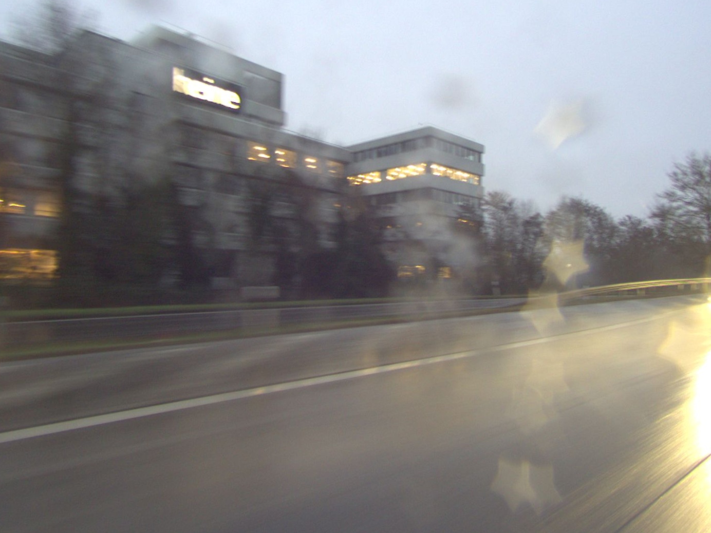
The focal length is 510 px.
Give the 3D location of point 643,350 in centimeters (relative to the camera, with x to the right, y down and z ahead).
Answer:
(483, 136, 874)

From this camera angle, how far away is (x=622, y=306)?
17378mm

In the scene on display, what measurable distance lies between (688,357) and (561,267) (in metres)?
51.9

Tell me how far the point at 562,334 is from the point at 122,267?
74.7 feet

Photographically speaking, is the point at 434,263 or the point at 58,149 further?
the point at 434,263

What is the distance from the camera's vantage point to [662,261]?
7888cm

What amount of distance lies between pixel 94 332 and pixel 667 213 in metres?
39.2

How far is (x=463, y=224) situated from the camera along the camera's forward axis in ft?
155

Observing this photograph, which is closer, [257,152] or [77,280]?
[77,280]

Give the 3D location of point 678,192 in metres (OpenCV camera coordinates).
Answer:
(24.39, -5.38, 39.28)

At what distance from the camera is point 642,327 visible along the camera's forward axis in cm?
1188

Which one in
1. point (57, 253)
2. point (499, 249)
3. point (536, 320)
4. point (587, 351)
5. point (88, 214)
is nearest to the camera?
point (587, 351)

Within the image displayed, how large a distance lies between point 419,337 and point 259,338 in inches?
124

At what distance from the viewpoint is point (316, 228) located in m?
37.7

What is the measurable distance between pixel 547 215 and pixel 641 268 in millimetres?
24813

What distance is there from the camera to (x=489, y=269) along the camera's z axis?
47.2m

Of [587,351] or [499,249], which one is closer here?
[587,351]

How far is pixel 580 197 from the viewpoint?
198 feet

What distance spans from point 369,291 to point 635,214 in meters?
50.6

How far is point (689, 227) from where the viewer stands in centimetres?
4301

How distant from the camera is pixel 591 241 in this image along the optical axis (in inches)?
2301

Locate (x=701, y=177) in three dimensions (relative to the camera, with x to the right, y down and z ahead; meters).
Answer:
(25.30, -6.28, 38.06)

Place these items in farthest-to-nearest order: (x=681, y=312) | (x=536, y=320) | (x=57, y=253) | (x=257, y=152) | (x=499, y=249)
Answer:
(x=499, y=249) → (x=257, y=152) → (x=57, y=253) → (x=681, y=312) → (x=536, y=320)
